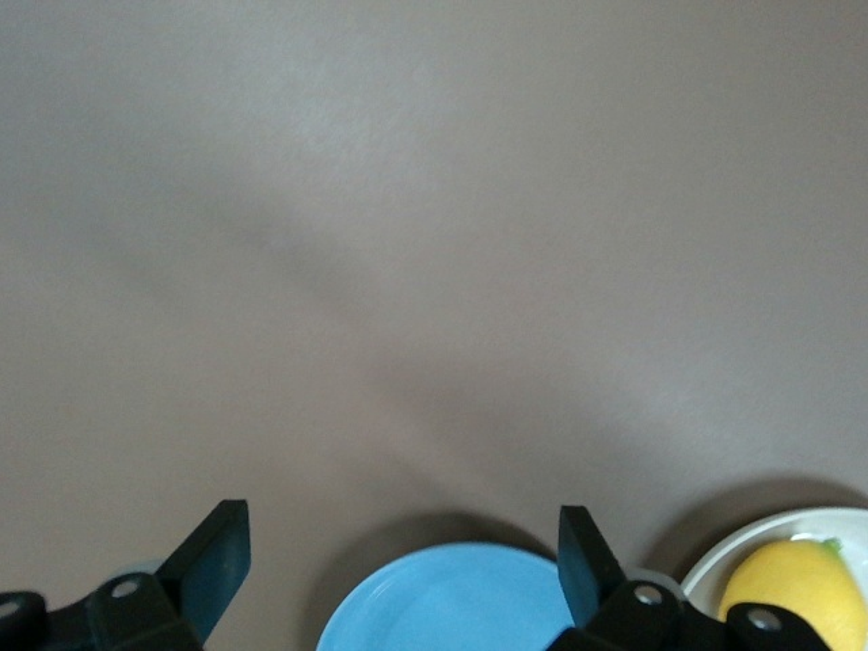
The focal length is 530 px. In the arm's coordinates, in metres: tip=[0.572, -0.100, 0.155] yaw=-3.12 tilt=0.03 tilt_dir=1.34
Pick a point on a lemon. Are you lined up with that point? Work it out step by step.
Lemon: pixel (803, 577)
Where the gripper would land: (423, 404)
Offset right in the image ≈ 0.208 m
Offset up in the image ≈ -0.092 m
Image right, in the arm's axes = (cos(yaw), sin(yaw)) = (cos(-3.12), sin(-3.12)) = (-1.000, -0.022)
Image up, in the arm's axes = (-sin(yaw), cos(yaw)) = (0.022, -1.000)
Move = offset right × image right + offset up × image up = 0.208 × (-1.000, -0.022) + (-0.092) × (0.022, -1.000) = (-0.210, 0.087) m
New position = tip + move = (0.572, -0.100) + (-0.210, 0.087) = (0.362, -0.013) m
Distance to move = √((-0.210)² + 0.087²) = 0.227 m
Lined up (within 0.02 m)? 0.227 ≥ 0.02, so no
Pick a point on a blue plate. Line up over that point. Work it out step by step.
Blue plate: pixel (463, 596)
Where the gripper would land: (423, 404)
Offset right in the image ≈ 0.022 m
Offset up in the image ≈ -0.126 m
Image right, in the arm's axes = (cos(yaw), sin(yaw)) = (cos(-3.12), sin(-3.12)) = (-1.000, -0.022)
Image up, in the arm's axes = (-sin(yaw), cos(yaw)) = (0.022, -1.000)
Move = offset right × image right + offset up × image up = 0.022 × (-1.000, -0.022) + (-0.126) × (0.022, -1.000) = (-0.025, 0.126) m
New position = tip + move = (0.572, -0.100) + (-0.025, 0.126) = (0.547, 0.026) m
Distance to move = √((-0.025)² + 0.126²) = 0.128 m
Lined up before the move (within 0.02 m)? 0.128 ≥ 0.02, so no
